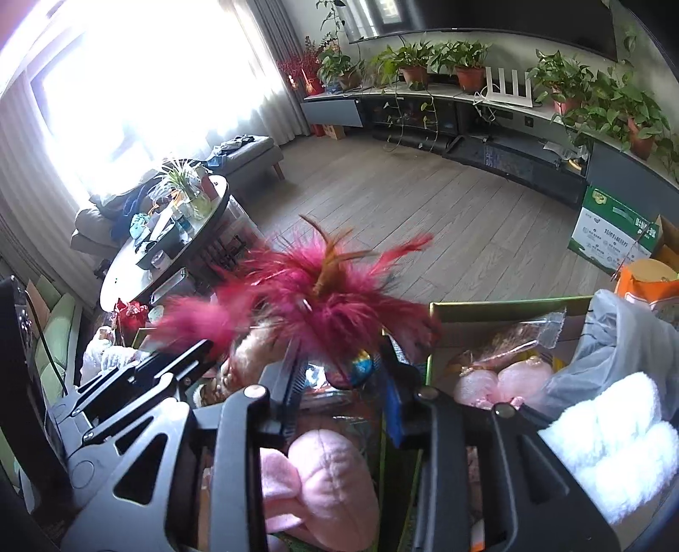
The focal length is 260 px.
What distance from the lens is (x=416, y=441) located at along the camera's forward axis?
0.215 ft

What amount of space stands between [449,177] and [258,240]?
3.156 ft

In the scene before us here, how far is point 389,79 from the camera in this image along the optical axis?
1.142 meters

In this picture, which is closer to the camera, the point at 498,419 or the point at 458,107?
the point at 498,419

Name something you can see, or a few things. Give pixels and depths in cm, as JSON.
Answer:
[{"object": "pink plush", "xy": [322, 480], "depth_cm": 7.8}, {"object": "cardboard box", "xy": [501, 314], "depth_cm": 13.5}, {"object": "red feather toy", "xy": [322, 297], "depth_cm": 10.3}]

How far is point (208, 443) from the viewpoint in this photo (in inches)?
2.46

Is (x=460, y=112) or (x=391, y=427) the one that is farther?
(x=460, y=112)

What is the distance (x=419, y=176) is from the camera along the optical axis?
49.26 inches

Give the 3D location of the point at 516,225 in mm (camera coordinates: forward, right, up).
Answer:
(864, 708, 212)

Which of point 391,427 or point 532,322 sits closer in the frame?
point 391,427

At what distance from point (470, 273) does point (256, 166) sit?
54.32 inches

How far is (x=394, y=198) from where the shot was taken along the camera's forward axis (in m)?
1.203

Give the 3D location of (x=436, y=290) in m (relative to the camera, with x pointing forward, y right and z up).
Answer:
(0.823, 0.317, -0.040)

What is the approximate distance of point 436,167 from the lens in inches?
49.27

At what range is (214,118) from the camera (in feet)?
5.743

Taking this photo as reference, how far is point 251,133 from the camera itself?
6.564 feet

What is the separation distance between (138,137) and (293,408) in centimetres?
248.6

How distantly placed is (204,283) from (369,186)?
992 mm
